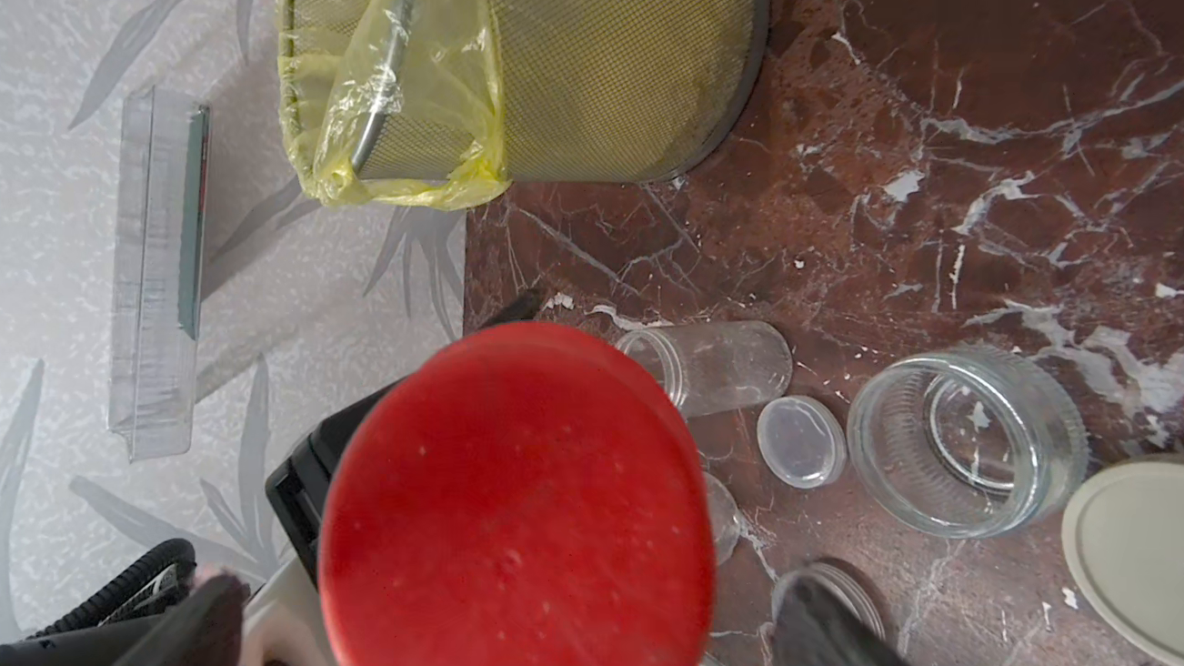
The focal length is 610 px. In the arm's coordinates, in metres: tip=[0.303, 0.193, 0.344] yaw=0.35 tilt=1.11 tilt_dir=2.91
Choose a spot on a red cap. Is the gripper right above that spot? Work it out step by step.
Red cap: at (516, 546)
Going straight down, the gripper lands at: (508, 602)
Error right in the image ≈ 0.006 m
Error up in the image ≈ 0.011 m
Image right, in the arm's axes = (cos(yaw), sin(yaw)) = (cos(0.35), sin(0.35)) = (0.939, 0.343)
Image up, in the arm's axes = (-sin(yaw), cos(yaw)) = (-0.343, 0.939)
Move = error right · image right + error up · image up = 0.006 · (0.939, 0.343) + 0.011 · (-0.343, 0.939) = (0.002, 0.012) m
New position = tip + move = (0.303, 0.193) + (0.002, 0.012) = (0.305, 0.205) m
Distance to move = √(0.002² + 0.012²) = 0.012 m
Lined up (within 0.02 m)? 0.012 < 0.02, so yes
